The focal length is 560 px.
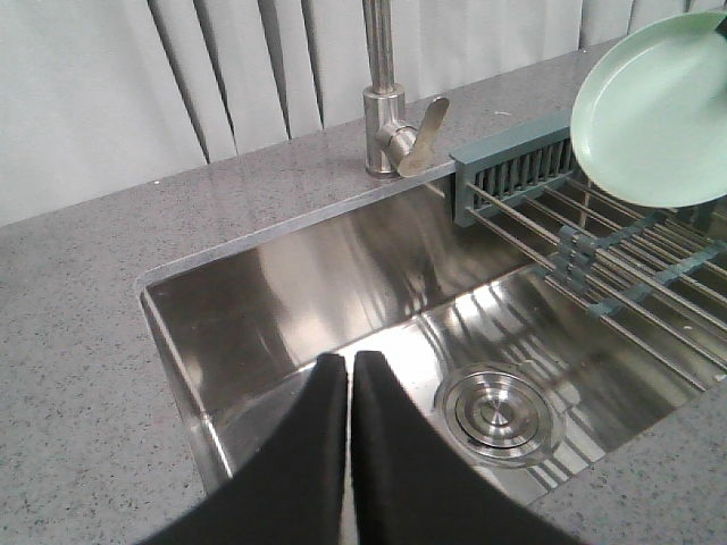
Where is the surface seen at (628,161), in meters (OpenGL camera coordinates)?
(0.271, 0.087, -0.548)

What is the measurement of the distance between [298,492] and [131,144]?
0.634 m

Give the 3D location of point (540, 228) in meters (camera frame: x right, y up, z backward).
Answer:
(0.188, 0.022, -0.554)

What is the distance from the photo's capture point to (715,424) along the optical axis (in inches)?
13.34

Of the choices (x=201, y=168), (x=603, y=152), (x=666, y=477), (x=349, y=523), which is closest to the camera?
(x=666, y=477)

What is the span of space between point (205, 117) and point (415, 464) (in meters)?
0.636

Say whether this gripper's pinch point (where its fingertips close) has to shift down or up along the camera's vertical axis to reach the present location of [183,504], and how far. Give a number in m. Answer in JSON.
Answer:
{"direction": "down", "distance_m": 0.121}

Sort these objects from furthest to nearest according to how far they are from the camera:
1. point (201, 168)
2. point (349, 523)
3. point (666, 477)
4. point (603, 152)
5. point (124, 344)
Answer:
point (201, 168) > point (603, 152) > point (349, 523) > point (124, 344) > point (666, 477)

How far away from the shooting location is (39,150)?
595 millimetres

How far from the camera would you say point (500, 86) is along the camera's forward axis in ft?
2.599

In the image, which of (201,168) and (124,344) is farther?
(201,168)

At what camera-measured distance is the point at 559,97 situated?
0.747 metres

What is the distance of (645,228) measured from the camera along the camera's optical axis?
619mm

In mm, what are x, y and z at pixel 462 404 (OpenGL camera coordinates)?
(125, -170, -622)

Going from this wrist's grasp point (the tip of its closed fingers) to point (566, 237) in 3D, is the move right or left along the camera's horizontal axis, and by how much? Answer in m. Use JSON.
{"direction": "right", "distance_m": 0.201}

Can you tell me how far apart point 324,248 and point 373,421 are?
51.5 centimetres

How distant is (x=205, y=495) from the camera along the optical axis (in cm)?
34.1

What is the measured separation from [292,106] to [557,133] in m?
0.323

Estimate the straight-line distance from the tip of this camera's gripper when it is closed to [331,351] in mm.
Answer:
561

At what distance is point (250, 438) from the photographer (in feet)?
1.969

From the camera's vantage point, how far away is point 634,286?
53.3 centimetres

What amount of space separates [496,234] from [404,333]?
0.168 metres

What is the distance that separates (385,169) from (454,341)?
22.8cm

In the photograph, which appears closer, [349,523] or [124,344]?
[124,344]

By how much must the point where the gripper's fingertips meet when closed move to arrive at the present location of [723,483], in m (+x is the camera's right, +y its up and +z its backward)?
(0.205, -0.098, -0.189)

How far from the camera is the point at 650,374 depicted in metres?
0.600

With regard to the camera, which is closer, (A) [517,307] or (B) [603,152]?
(B) [603,152]
